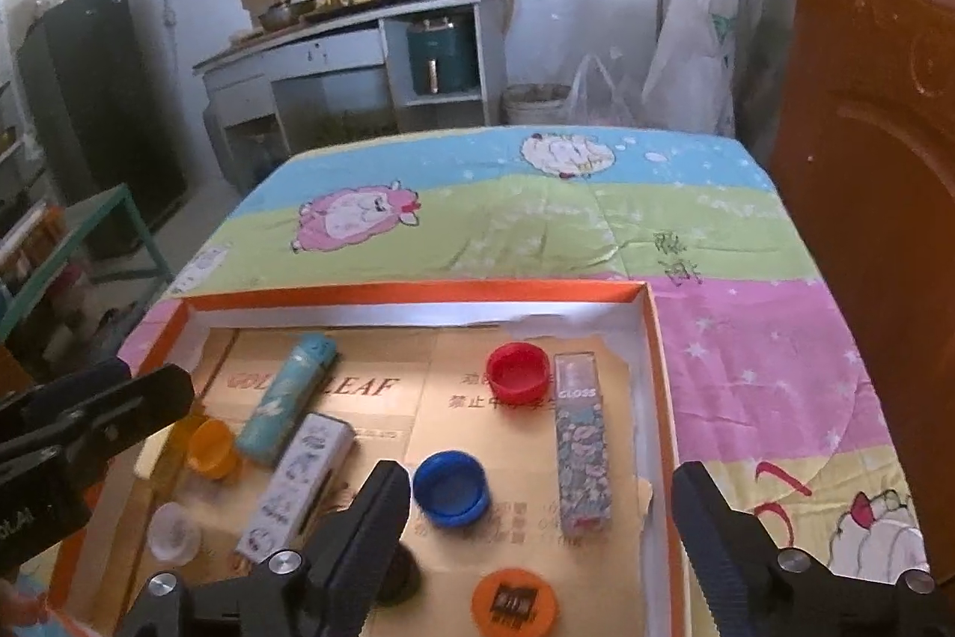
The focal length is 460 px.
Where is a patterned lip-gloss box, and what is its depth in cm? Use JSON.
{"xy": [582, 447], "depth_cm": 17.5}
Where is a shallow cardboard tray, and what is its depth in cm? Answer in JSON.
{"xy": [653, 373], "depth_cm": 19.8}
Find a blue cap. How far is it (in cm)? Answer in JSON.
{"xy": [450, 487], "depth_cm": 17.5}
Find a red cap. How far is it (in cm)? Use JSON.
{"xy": [517, 370], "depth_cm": 22.4}
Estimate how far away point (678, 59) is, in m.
1.060
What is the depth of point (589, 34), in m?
1.523
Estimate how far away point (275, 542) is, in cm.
15.4
